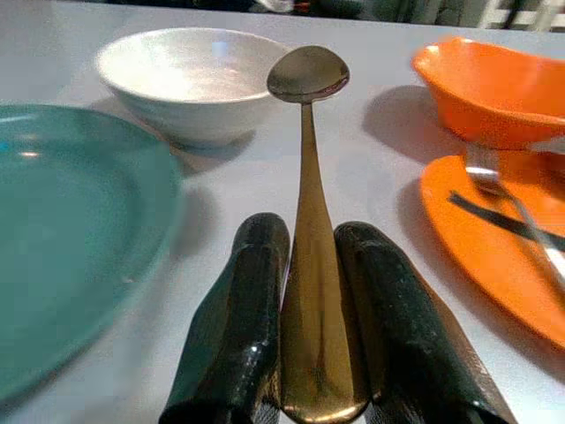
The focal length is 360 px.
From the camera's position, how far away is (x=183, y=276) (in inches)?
7.62

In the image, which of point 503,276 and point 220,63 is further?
point 220,63

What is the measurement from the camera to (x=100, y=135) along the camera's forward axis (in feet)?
0.808

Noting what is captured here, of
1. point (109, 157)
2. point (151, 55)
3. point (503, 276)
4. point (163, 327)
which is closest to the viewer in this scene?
point (163, 327)

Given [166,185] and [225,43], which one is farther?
[225,43]

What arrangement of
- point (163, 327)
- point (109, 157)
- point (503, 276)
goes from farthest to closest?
point (109, 157), point (503, 276), point (163, 327)

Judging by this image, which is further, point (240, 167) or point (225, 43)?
point (225, 43)

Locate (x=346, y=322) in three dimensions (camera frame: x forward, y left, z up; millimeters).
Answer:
(73, -13, -23)

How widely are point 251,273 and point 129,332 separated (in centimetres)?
12.8

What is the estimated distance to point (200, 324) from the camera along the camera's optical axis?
62 millimetres

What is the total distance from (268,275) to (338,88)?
11.2cm

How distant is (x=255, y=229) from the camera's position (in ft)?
0.278

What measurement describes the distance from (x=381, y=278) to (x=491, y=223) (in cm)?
21.3

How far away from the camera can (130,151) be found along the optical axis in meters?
0.236

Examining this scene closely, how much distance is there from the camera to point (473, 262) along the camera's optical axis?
0.204 meters

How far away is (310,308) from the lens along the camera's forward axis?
0.250 ft

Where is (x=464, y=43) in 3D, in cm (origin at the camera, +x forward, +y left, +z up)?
(38.8, -19.8, 18.0)

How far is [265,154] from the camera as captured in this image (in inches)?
11.32

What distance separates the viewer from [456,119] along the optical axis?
0.313 m

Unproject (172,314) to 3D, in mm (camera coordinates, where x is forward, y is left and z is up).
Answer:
(177, 54, -52)

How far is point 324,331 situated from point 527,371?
0.156 metres

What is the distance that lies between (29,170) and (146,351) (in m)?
0.160

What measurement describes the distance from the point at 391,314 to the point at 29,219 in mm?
223
